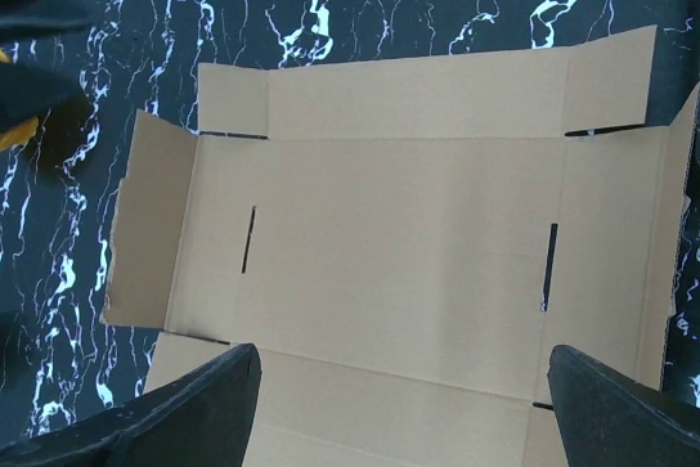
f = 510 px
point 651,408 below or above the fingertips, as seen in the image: below
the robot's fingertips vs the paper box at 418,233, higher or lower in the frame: lower
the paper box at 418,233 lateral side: right
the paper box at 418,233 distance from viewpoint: 376 millimetres
